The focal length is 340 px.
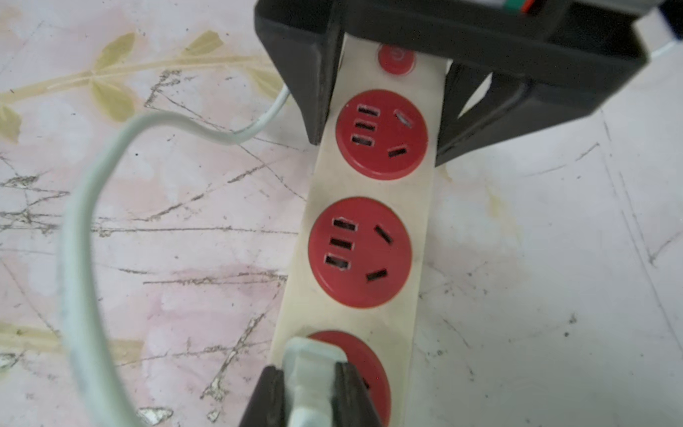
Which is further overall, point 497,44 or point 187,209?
point 187,209

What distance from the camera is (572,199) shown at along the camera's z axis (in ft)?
0.589

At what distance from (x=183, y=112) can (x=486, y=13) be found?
144mm

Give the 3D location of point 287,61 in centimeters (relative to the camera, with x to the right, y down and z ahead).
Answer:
(-1.6, -4.3, 9.7)

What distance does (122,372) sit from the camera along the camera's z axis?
13.1 cm

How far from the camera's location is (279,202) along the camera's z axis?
0.520ft

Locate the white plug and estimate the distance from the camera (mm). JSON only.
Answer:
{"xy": [310, 361], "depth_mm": 95}

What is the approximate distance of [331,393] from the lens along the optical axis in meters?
0.083

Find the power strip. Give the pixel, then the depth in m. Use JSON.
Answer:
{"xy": [370, 188], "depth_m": 0.133}

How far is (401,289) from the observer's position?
124 millimetres

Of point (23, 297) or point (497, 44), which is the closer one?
point (497, 44)

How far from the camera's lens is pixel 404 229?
0.422 feet

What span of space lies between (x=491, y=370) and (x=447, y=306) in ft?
0.095

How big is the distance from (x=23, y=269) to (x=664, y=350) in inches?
11.18

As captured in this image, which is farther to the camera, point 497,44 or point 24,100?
point 24,100

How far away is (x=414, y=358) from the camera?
14.9 centimetres

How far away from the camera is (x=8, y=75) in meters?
0.154

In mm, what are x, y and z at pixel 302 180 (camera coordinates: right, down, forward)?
(-20, -15, 162)

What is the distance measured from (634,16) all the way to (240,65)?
158 millimetres
